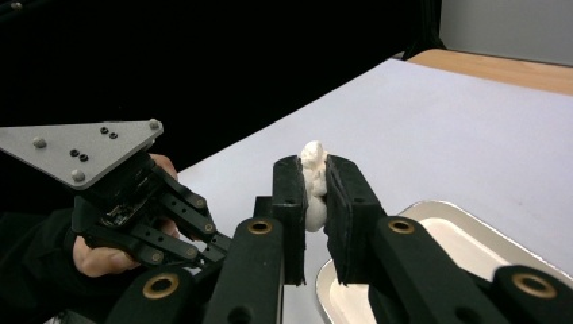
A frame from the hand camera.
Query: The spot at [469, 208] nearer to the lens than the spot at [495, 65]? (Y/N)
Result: Y
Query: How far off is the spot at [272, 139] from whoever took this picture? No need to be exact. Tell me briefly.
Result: It's 52cm away.
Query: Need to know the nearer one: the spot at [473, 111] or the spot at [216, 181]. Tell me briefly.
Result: I'd say the spot at [473, 111].
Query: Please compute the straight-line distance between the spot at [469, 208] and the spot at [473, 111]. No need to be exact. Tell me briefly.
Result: Approximately 17cm.
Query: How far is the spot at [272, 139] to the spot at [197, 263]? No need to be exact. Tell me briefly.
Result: roughly 34cm
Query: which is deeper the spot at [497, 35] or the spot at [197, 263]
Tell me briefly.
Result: the spot at [497, 35]
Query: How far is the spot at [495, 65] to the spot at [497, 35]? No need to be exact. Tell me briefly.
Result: 96cm
